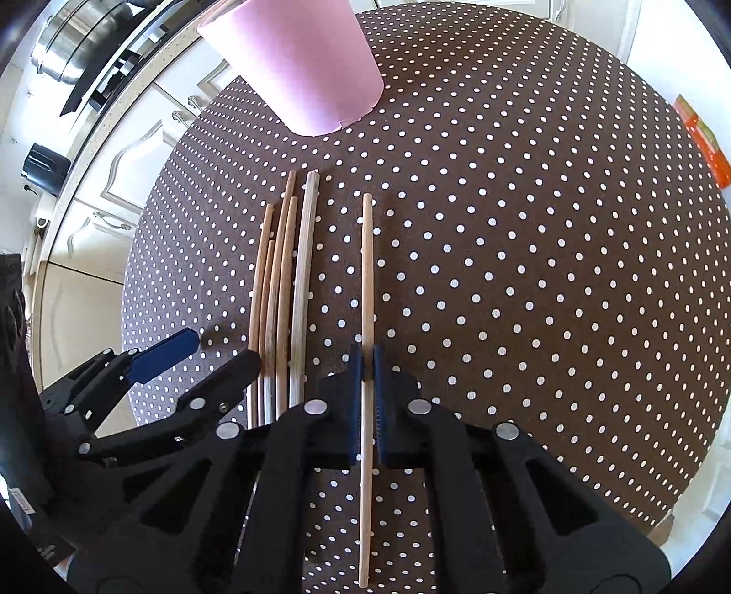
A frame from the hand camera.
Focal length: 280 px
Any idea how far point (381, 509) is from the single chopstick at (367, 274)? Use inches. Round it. Roughly 5 in.
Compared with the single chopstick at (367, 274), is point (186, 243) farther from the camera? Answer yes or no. Yes.
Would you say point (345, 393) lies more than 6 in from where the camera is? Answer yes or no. No.
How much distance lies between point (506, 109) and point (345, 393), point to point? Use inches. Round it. Roughly 7 in.
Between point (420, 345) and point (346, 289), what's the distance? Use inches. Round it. Roughly 2 in.
